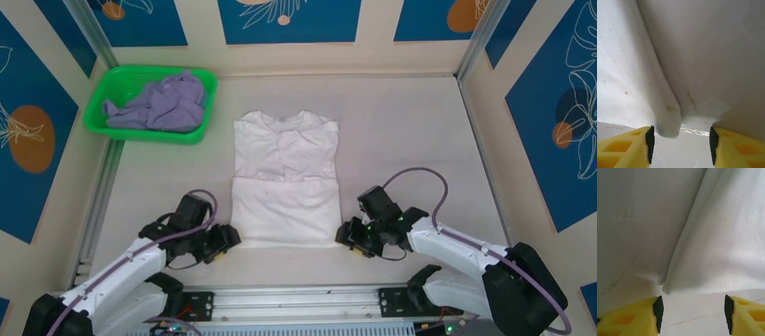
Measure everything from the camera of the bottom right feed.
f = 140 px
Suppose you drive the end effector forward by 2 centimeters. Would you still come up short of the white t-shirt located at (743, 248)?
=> Yes
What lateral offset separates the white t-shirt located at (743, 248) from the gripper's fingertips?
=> Right by 4.7 centimeters
